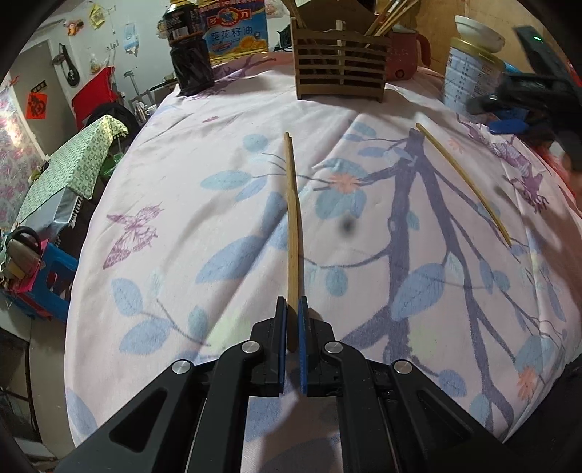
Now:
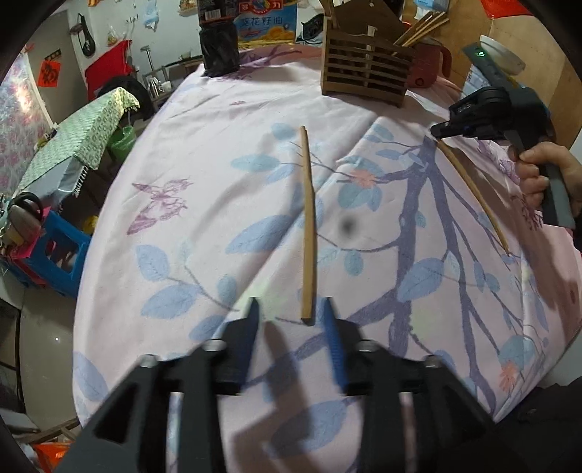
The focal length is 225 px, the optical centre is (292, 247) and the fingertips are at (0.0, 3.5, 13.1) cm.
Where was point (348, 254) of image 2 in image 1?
[330, 272]
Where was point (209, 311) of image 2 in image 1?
[181, 347]
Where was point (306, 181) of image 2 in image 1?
[290, 191]
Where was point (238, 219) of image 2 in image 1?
[208, 244]
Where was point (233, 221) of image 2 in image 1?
[203, 246]
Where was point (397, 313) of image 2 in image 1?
[392, 333]
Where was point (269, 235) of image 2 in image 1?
[239, 259]
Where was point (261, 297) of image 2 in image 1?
[233, 329]
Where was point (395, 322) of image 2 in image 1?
[390, 345]
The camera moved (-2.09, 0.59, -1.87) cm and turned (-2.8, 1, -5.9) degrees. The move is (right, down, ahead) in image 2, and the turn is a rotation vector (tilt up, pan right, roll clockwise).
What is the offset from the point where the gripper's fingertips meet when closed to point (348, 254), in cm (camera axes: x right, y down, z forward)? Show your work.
Match in image 1: (330, 272)
Lens distortion: small
Without the rotation = (330, 272) rotated by (2.8, -1, 5.9) degrees = (324, 264)
Disparity in x = 324 - 348 = -24 px
Pixels from centre = 324 - 292 = 32 px
Depth = (focal length * move right - pixels from centre * move ahead) / disparity = (225 * (-2.09) - 32 * (-1.87)) / (-24) = (-470.25 - (-59.84)) / (-24) = -410.41 / (-24) = 17.1 cm
Right of the camera = (x - centre x) * depth / focal length = (348 - 292) * 17.1 / 225 = 4.3 cm
Down from the camera = (y - centre y) * depth / focal length = (254 - 247) * 17.1 / 225 = 0.5 cm
From the fingertips = (right, down, depth) - fingertips = (4.3, 0.5, 17.1) - (0.0, 3.5, 13.1) = (4.3, -3.0, 4.0) cm
Is that point where the fingertips would close? no
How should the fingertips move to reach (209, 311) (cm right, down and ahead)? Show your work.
Match in image 1: (181, 347)
Lens distortion: too large to triangulate
Depth: about 13.6 cm
Right of the camera: about -5.5 cm
Down from the camera: about 4.2 cm
From the fingertips = (right, down, depth) - fingertips = (-5.5, 4.2, 13.6) - (0.0, 3.5, 13.1) = (-5.5, 0.7, 0.5) cm
Is that point where the fingertips would close? no
